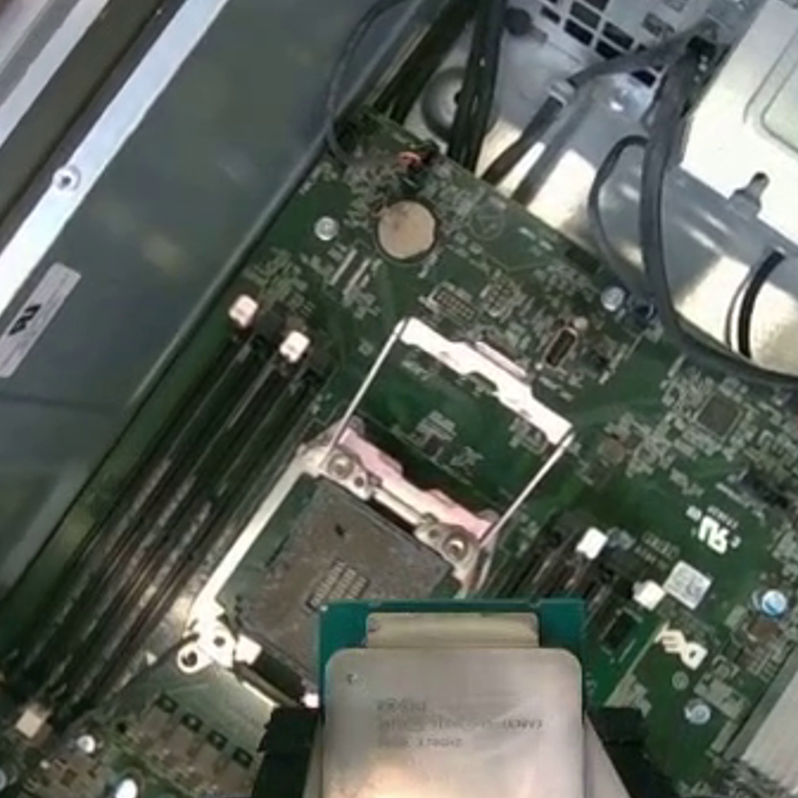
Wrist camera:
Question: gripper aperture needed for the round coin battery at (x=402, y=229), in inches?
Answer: 0.8 in

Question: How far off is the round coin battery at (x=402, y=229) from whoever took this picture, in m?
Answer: 0.320 m

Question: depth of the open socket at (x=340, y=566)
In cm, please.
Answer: 31.5 cm

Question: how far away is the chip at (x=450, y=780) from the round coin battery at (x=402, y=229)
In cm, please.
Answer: 20.3 cm

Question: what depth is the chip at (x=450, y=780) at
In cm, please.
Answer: 15.4 cm

